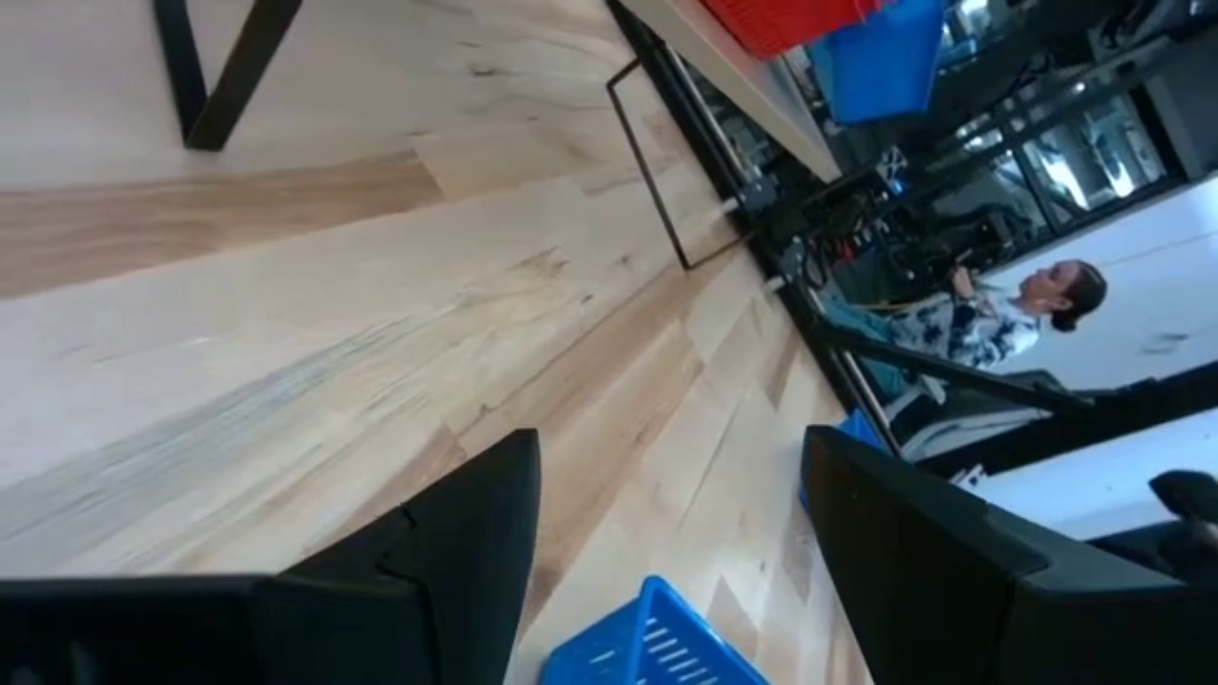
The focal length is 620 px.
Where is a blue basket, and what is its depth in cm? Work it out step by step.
Position in the image: (872, 58)
Edges: (816, 73), (939, 50)
Size in the image = sqrt((939 - 816)^2 + (73 - 50)^2) = 125 px
True size ≈ 7.6 cm
Depth = focal length * true size / size in the image = 620 * 7.6 / 125 = 37.7 cm
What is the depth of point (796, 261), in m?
0.768
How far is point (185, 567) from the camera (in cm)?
16.4
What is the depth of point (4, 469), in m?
0.145
